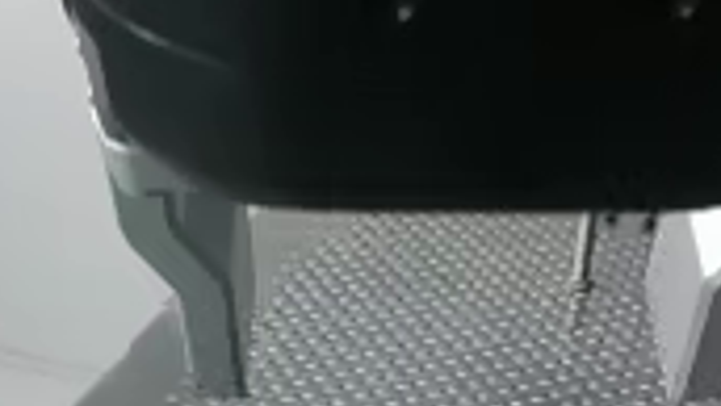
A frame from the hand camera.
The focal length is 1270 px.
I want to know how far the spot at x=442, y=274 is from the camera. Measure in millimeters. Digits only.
909

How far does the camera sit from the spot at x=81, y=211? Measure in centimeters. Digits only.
184.9

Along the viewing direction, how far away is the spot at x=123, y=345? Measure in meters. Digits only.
1.925

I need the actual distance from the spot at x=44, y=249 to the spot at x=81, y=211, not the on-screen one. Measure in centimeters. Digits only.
10.4

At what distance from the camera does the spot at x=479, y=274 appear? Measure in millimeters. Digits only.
911

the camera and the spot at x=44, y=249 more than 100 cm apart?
yes

